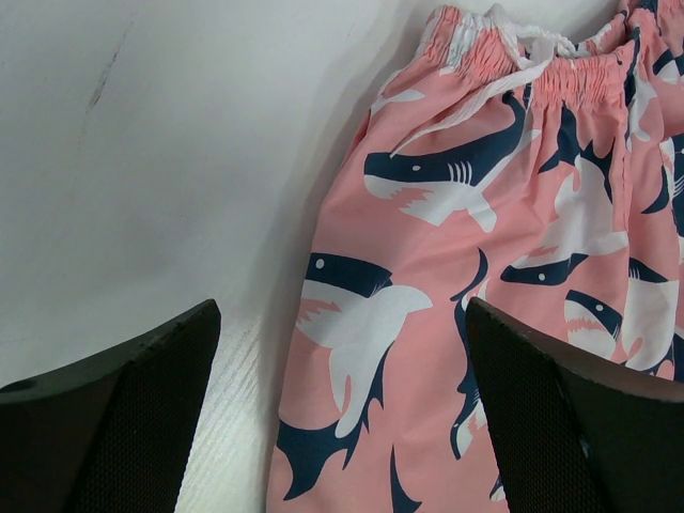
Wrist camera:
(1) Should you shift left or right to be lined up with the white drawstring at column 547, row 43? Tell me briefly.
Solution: From what I can see, right.
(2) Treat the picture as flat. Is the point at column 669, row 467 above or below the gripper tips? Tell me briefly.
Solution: The point at column 669, row 467 appears below the gripper tips in the picture.
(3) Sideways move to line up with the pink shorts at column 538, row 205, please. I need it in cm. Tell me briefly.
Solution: Looks like 10.9 cm right.
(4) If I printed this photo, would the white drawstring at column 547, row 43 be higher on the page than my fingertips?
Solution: Yes.
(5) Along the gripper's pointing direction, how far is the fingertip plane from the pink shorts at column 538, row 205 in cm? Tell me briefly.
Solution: Still 9.1 cm.
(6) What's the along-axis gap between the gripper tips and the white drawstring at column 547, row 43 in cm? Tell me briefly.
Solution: Something like 14.1 cm.
